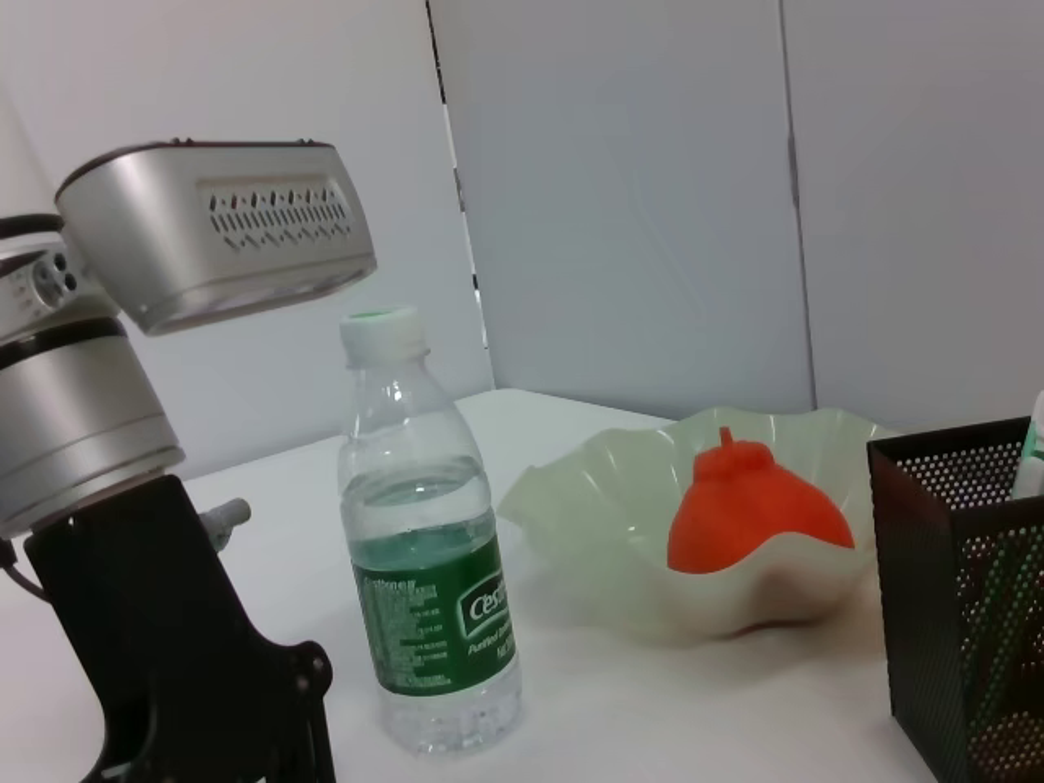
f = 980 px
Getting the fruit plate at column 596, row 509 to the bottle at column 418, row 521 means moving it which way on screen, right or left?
Left
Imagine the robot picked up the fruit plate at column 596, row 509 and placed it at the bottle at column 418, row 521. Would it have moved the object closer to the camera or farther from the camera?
Closer
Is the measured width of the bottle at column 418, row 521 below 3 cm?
No
